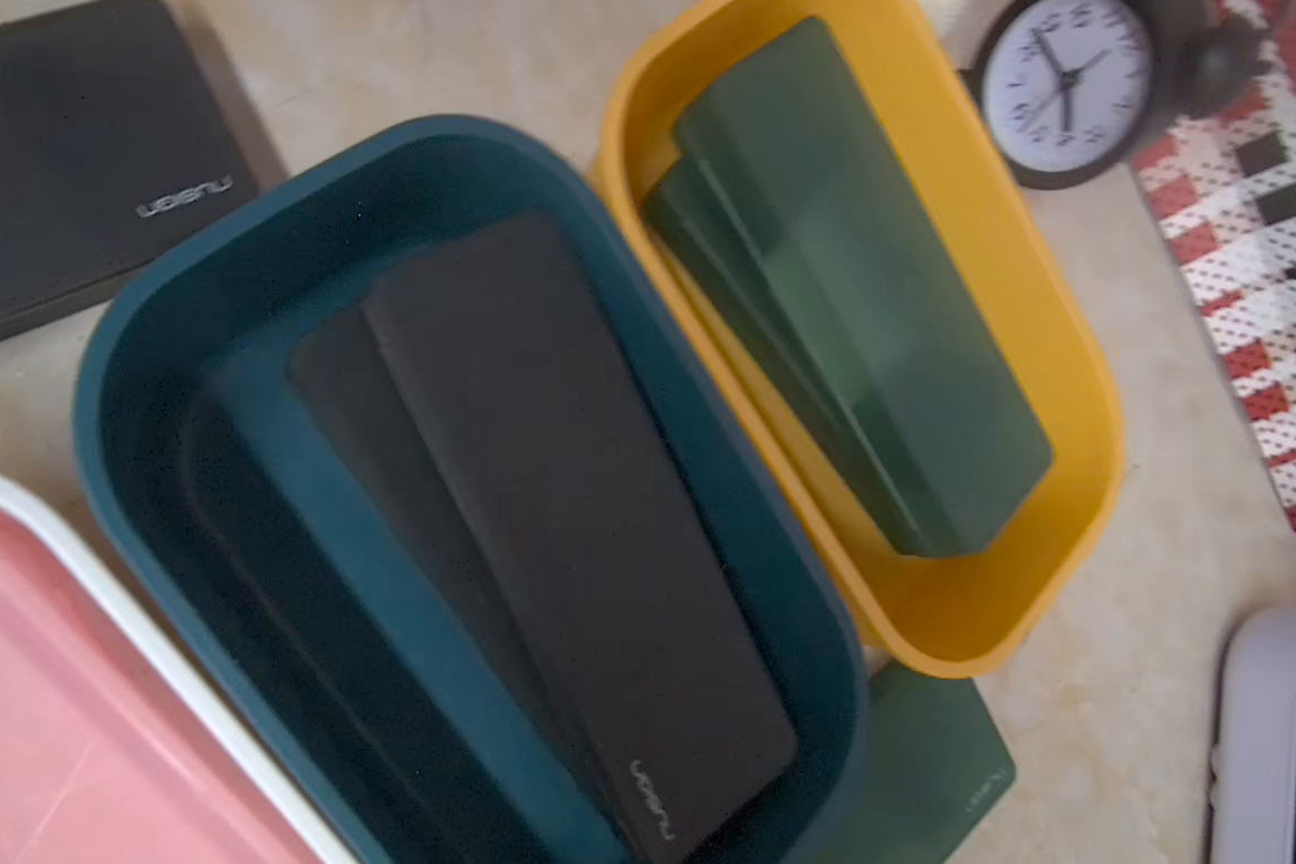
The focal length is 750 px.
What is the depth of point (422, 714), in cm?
27.2
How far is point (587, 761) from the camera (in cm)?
24.4
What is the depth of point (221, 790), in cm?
20.2
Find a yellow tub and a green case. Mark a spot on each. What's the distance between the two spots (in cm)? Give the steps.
Yellow tub: at (947, 613), depth: about 31.7 cm
Green case: at (784, 138), depth: about 28.2 cm
Offset in the image plane: about 18.6 cm
Depth offset = 31.7 - 28.2 = 3.5 cm
Total distance = sqrt(offset in the image plane^2 + depth offset^2) = sqrt(18.6^2 + 3.5^2) = 18.9 cm
